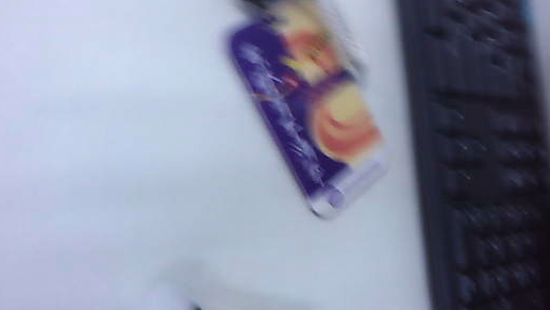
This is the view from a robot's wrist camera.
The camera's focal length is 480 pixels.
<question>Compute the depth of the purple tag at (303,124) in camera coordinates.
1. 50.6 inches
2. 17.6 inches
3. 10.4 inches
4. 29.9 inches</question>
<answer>3. 10.4 inches</answer>
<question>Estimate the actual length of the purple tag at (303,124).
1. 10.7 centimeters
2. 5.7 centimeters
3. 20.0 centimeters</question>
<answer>1. 10.7 centimeters</answer>
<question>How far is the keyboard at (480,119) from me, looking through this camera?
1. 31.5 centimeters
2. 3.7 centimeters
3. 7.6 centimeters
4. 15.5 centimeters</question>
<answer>1. 31.5 centimeters</answer>
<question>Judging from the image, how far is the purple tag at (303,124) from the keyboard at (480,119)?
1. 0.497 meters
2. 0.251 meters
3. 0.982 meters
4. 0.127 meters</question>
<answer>4. 0.127 meters</answer>
